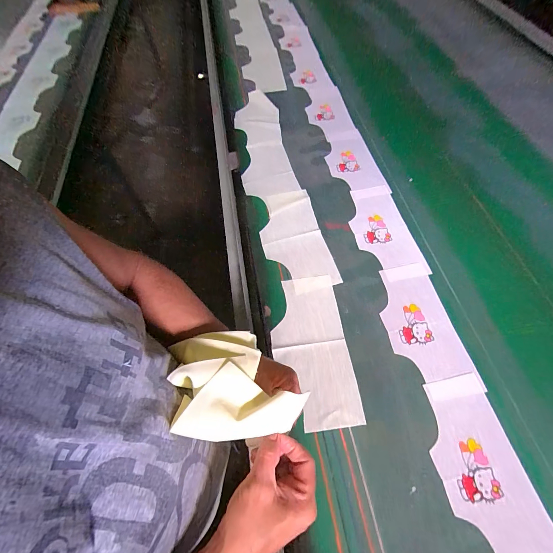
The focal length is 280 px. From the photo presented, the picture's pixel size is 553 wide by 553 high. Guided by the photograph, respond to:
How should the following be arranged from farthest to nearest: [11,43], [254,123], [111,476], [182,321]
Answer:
[11,43]
[254,123]
[182,321]
[111,476]

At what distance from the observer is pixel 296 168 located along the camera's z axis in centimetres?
84.8

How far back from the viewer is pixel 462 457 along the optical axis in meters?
0.466

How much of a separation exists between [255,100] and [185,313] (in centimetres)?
91.4

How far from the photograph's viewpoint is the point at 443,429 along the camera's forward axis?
0.488 m

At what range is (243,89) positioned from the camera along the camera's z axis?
3.505 ft

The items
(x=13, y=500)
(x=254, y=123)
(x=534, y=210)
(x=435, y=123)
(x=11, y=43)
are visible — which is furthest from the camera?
(x=11, y=43)

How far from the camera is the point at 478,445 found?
47.2 cm

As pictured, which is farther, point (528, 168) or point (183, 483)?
point (528, 168)

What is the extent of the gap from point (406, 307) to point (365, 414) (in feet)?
0.777

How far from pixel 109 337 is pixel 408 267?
60.2 cm

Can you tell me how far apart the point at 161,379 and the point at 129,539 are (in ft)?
0.478

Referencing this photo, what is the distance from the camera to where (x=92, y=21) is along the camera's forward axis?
1.560 metres

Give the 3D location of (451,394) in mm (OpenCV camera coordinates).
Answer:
(322, 217, 512)

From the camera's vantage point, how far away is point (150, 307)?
418 millimetres

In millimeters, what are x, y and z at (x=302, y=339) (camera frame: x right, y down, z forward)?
(54, 131, 577)

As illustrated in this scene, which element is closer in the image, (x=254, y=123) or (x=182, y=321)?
(x=182, y=321)

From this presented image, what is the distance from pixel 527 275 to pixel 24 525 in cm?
96.9

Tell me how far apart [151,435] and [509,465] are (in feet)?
1.844

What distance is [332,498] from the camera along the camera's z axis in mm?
446

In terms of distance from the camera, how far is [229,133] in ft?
3.186

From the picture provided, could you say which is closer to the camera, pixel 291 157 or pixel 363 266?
pixel 363 266

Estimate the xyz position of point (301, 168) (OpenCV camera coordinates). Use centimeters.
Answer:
(7.5, -32.6, 83.9)
